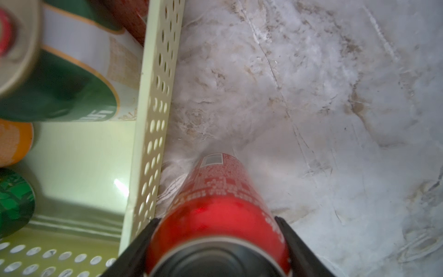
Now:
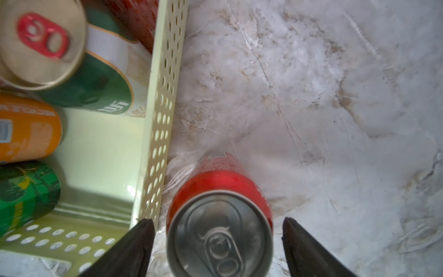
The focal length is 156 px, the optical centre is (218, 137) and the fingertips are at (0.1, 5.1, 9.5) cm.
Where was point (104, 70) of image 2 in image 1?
[74, 73]
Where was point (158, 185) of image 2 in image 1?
[150, 200]
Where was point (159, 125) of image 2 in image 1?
[152, 134]
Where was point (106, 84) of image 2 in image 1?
[79, 93]
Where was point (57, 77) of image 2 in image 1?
[3, 82]
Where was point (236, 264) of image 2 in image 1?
out of view
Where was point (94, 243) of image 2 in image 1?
[77, 263]
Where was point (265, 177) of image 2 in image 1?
[268, 187]
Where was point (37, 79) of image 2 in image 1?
out of view
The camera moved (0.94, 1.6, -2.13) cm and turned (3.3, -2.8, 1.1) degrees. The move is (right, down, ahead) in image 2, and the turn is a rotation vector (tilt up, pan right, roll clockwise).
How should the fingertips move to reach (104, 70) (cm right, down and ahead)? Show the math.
Same point in image 1: (74, 73)
Lens distortion: small
With the camera's turn undone = (74, 73) rotated by (-3.3, 2.8, -1.1) degrees = (89, 88)
Parallax in y = 88 - 70 = 18 px
Pixels from centre = 88 - 137 = -49 px
Depth = (focal length * move down - pixels from centre * move ahead) / parallax = (156 * 1.6 - (-49) * (-2.13)) / 18 = (249.6 - 104.37) / 18 = 145.23 / 18 = 8.1 cm
Right of the camera ~ -6.0 cm
Down from the camera ~ -3.3 cm
From the fingertips = (right, down, depth) - fingertips = (-6.0, -3.3, 8.1) - (0.1, 5.1, 9.5) = (-6.1, -8.4, -1.4) cm
If I closed now, would that point be between the fingertips? no
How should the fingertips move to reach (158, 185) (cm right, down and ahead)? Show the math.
Same point in image 1: (150, 200)
Lens distortion: small
With the camera's turn undone = (150, 200) rotated by (-3.3, 2.8, -1.1) degrees = (159, 211)
Parallax in y = 211 - 185 = 26 px
Pixels from centre = 211 - 137 = 74 px
Depth = (focal length * move down - pixels from centre * move ahead) / parallax = (156 * 1.6 - 74 * (-2.13)) / 26 = (249.6 - (-157.62)) / 26 = 407.22 / 26 = 15.7 cm
Right of the camera ~ -6.1 cm
Down from the camera ~ 4.5 cm
From the fingertips = (right, down, depth) - fingertips = (-6.1, 4.5, 15.7) - (0.1, 5.1, 9.5) = (-6.2, -0.6, 6.2) cm
If I closed now, would that point be between the fingertips? no
